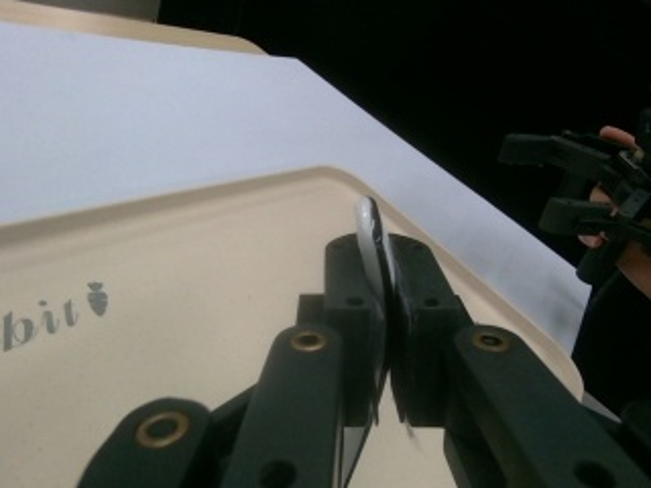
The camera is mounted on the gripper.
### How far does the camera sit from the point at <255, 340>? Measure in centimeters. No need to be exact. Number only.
23

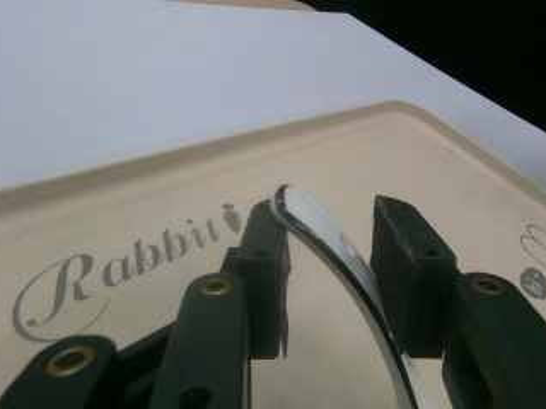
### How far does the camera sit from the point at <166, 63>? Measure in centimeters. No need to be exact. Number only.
29

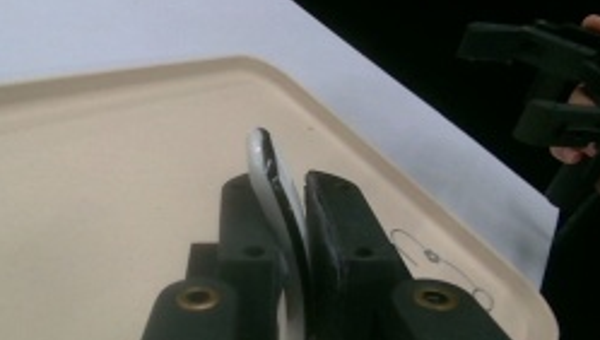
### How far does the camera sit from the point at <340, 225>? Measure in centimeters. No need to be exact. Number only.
9

